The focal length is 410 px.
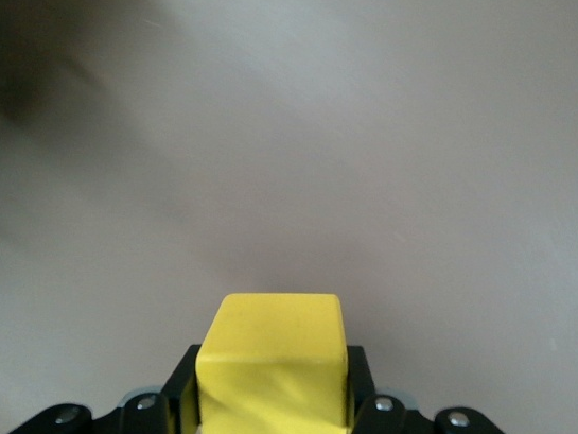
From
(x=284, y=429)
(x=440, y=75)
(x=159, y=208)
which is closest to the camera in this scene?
(x=284, y=429)

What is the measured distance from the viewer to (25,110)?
0.37 m

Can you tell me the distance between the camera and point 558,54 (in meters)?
0.32

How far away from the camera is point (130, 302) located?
391mm

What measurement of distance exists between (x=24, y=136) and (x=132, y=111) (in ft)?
0.33

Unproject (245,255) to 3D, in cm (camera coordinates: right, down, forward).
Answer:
(-3.9, 3.4, 37.3)

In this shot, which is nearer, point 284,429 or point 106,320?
point 284,429

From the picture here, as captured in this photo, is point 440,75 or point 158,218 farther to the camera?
point 158,218

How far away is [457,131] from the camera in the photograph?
0.34 m

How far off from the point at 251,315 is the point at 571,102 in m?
0.33

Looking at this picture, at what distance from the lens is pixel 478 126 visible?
337mm

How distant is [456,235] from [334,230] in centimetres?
10.7

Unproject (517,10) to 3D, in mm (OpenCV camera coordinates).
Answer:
(183, -166, 320)

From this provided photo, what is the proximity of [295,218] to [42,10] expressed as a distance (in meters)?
0.28

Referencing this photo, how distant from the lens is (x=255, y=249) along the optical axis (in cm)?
37.2

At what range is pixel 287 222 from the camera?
0.36 metres

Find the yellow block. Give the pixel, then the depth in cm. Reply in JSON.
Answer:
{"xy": [270, 371], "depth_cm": 12.9}

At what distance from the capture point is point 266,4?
0.34 metres
